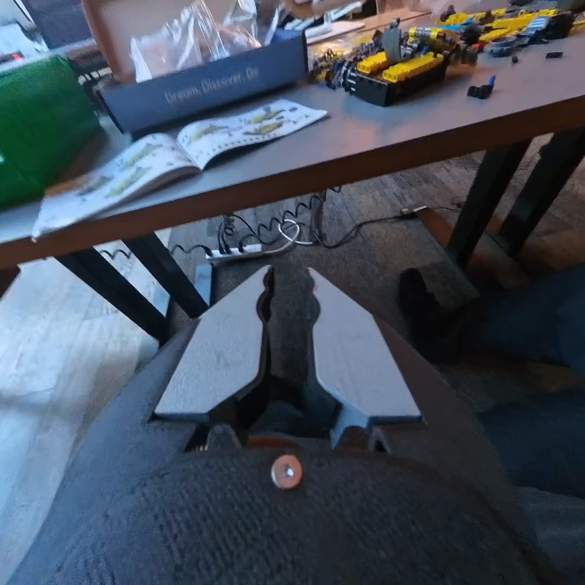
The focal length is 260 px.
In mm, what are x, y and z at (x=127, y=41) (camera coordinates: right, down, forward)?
(-351, -533, 542)

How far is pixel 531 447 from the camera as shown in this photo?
0.332m

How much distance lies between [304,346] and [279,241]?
57.2 centimetres

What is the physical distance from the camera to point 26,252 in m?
0.282

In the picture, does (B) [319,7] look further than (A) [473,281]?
No

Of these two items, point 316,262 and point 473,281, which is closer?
point 473,281

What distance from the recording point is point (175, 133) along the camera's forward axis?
1.289 ft

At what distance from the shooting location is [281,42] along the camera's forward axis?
0.391m

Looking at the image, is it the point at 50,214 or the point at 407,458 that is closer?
the point at 407,458

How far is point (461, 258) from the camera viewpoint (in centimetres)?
95.4

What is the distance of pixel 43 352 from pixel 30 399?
0.658 ft

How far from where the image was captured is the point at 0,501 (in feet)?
2.414

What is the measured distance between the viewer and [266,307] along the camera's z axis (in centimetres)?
10.4

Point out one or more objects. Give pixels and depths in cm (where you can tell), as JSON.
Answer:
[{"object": "green box", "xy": [28, 121], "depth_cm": 32.0}, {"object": "open instruction booklet", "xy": [183, 147]}, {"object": "dark table", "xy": [381, 137], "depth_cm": 27.4}]

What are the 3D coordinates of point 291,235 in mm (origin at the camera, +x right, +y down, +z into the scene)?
(-7, -275, 1255)

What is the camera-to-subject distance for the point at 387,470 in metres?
0.050

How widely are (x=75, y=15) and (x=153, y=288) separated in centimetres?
239.5

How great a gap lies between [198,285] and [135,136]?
28.85 inches
